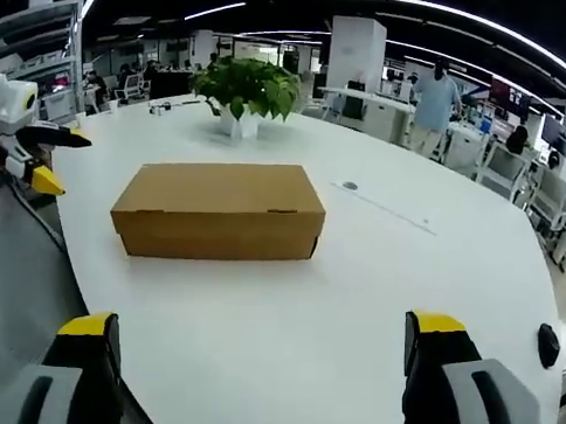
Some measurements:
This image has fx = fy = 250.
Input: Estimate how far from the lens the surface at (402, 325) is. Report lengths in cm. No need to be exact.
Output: 29
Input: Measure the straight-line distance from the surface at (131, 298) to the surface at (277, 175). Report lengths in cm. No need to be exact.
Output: 29
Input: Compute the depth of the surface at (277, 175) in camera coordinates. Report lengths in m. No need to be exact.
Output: 0.40
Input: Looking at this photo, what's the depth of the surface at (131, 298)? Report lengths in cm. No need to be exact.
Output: 27
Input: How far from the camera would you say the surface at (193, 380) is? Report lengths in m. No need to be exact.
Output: 0.20
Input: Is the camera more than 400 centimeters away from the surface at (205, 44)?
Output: Yes
